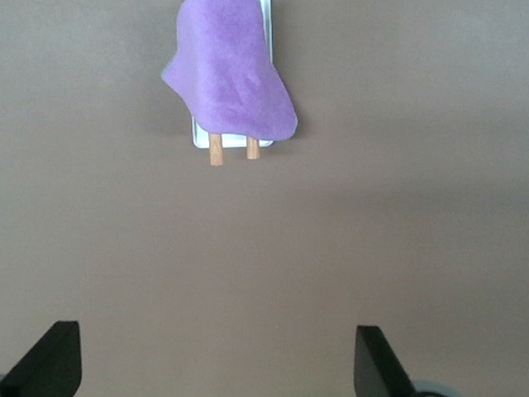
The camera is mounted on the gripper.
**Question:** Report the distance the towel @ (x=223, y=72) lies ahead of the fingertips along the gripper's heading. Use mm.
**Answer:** About 323 mm.

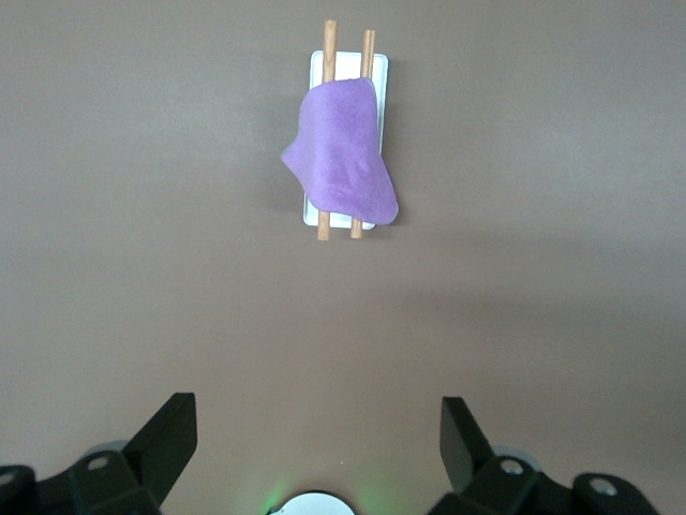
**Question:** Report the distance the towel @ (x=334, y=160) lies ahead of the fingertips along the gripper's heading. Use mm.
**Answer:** About 322 mm.

